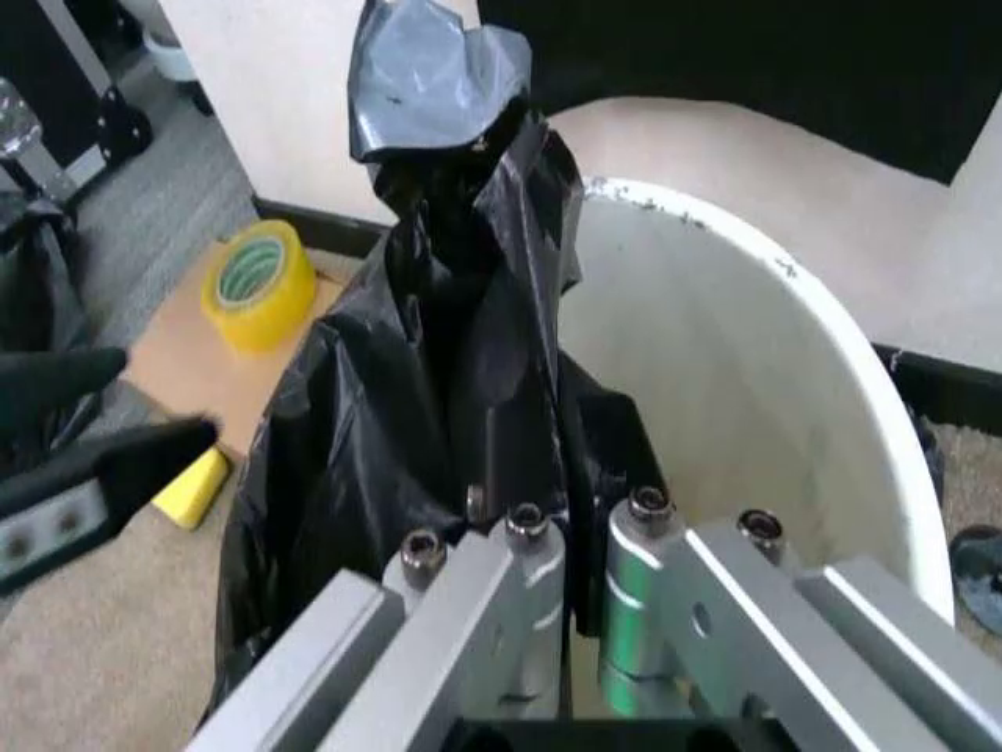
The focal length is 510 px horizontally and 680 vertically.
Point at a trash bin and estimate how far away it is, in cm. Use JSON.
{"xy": [785, 348], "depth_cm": 20.9}
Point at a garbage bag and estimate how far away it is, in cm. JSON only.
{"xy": [43, 320], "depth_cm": 67.2}
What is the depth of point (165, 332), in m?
0.655
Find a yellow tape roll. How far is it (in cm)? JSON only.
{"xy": [259, 289], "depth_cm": 61.8}
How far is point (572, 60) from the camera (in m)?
0.346
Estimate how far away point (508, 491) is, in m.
0.100
